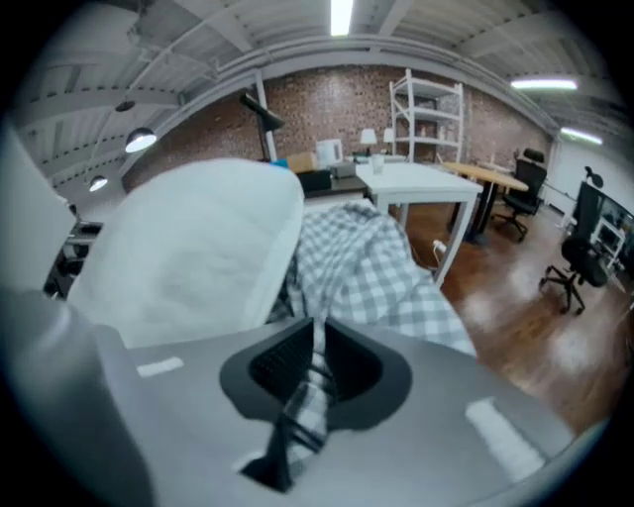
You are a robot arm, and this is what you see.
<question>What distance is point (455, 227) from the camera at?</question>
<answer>67cm</answer>
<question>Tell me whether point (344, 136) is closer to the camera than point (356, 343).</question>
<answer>no</answer>
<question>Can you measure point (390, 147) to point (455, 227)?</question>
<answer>228cm</answer>
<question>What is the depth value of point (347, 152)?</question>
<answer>237cm</answer>
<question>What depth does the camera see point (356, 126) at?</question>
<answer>210cm</answer>
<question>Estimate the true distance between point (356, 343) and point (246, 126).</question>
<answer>335cm</answer>
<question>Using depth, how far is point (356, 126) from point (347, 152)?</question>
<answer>50cm</answer>
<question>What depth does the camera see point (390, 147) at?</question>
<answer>217cm</answer>
